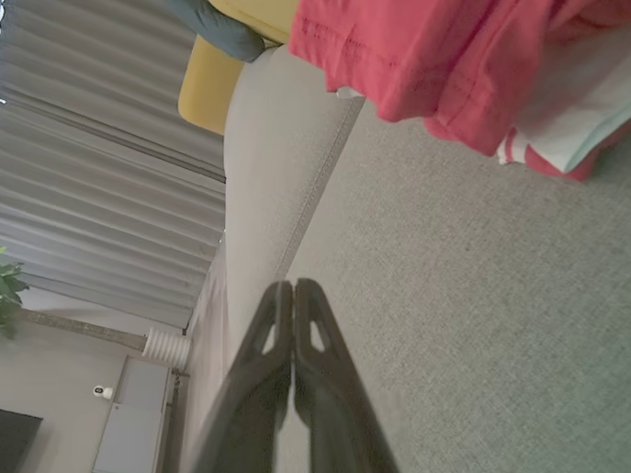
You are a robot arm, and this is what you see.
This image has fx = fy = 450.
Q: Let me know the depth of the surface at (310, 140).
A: about 67.1 centimetres
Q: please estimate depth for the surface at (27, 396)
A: about 292.5 centimetres
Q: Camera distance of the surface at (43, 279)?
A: about 399.3 centimetres
